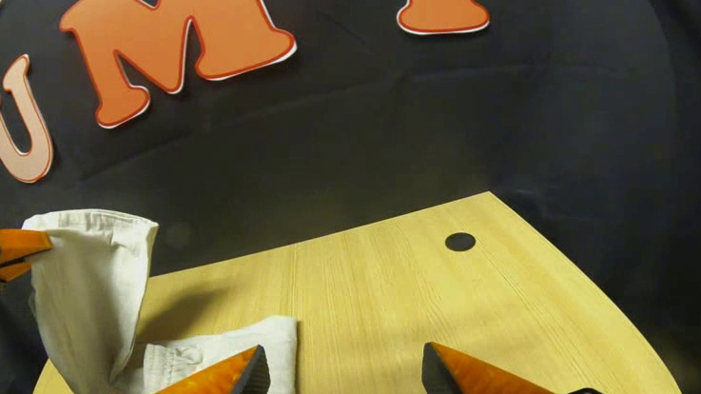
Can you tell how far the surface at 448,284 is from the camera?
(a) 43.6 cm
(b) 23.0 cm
a
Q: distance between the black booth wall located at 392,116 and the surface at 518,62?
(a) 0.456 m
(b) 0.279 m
b
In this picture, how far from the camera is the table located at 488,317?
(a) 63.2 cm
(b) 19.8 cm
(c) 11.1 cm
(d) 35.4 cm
d
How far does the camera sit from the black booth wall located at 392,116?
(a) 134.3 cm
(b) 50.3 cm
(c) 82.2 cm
b
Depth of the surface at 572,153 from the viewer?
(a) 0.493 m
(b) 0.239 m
a
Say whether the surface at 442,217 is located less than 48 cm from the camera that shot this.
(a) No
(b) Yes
a
